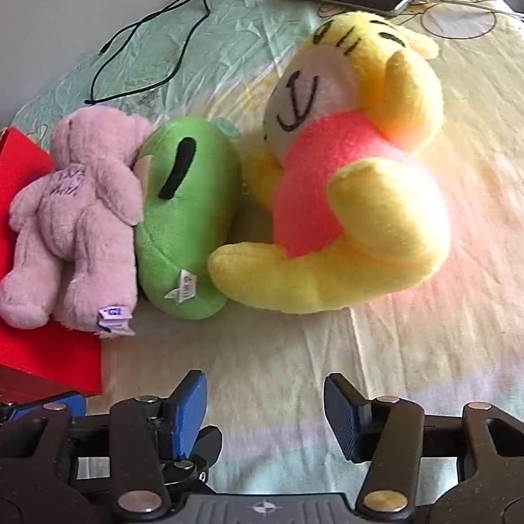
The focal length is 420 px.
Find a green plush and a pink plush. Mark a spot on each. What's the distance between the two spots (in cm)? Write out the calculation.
Green plush: at (188, 165), depth ≈ 22.2 cm
Pink plush: at (79, 216), depth ≈ 22.5 cm
Offset in the image plane ≈ 7.1 cm
Depth offset = 22.5 - 22.2 = 0.3 cm
Total distance = √(offset in the image plane² + depth offset²) = √(7.1² + 0.3²) = 7.1 cm
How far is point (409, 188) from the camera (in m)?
0.14
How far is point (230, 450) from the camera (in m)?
0.23
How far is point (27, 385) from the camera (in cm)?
25.5
